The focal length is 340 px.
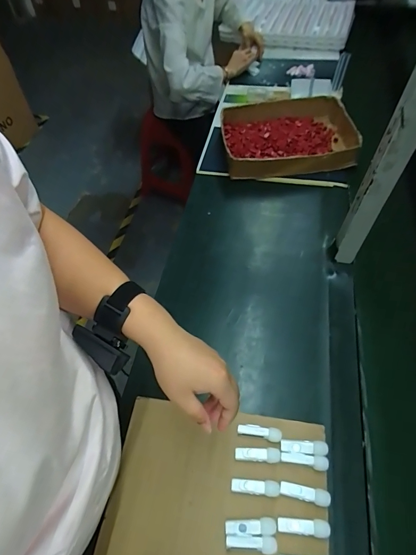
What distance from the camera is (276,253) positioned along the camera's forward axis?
0.77m

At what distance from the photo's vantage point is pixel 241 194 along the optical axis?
0.89 meters

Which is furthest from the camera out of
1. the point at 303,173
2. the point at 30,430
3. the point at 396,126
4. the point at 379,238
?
the point at 303,173

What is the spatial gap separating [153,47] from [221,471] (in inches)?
53.80

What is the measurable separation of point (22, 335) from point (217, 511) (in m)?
0.39

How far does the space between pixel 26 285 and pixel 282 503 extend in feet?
1.41

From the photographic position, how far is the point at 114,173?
206.9 centimetres

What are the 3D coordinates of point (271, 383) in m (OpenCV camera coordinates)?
(0.113, 0.189, 0.601)

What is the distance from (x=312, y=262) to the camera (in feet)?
2.45

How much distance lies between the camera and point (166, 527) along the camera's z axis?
0.46 m

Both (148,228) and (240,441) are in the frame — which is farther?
(148,228)

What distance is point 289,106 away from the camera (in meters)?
1.00

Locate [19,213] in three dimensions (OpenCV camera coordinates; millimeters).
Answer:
(-131, -44, 233)

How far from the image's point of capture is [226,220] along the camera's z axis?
0.83 meters

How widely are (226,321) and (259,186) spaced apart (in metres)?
0.41

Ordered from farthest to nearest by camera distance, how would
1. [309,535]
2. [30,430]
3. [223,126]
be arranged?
[223,126] > [309,535] > [30,430]

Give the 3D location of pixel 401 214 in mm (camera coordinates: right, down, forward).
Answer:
(408, -133, 711)

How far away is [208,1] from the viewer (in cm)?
127.2

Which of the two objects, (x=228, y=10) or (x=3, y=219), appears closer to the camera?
(x=3, y=219)

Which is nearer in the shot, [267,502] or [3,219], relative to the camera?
[3,219]

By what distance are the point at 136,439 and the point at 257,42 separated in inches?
54.67

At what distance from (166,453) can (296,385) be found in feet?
0.81

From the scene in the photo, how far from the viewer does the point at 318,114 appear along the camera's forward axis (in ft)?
3.21
